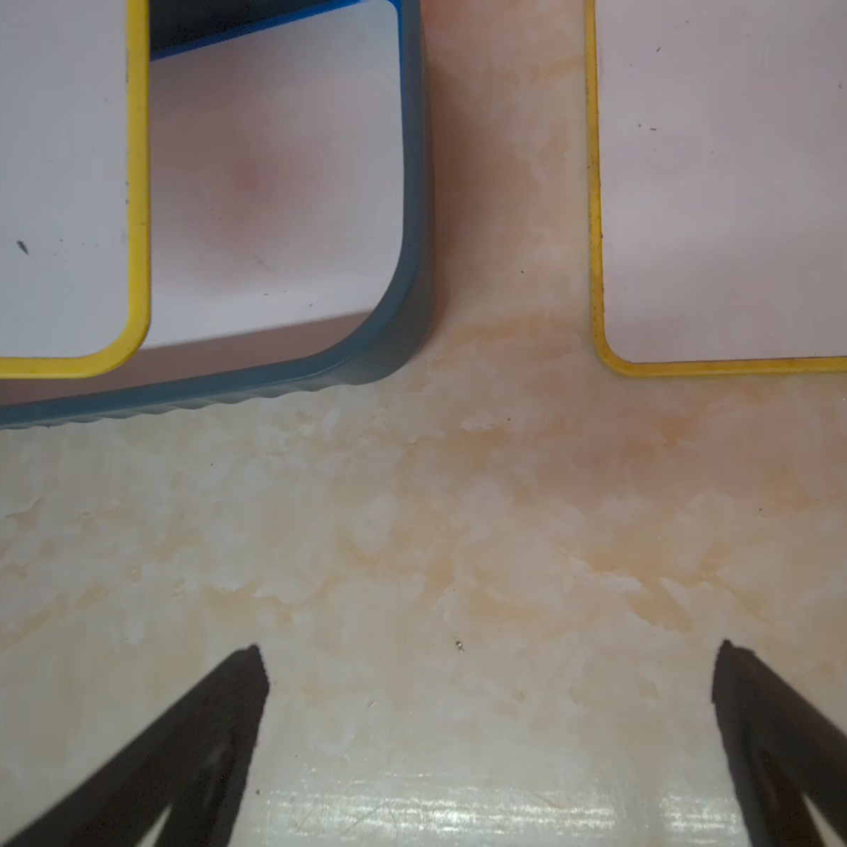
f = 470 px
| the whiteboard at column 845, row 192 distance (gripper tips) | 10in. |
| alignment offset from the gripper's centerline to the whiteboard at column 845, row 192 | Right 7in / up 3in. |
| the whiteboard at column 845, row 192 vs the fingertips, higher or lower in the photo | Higher. |
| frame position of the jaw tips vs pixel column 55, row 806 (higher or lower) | Higher. |
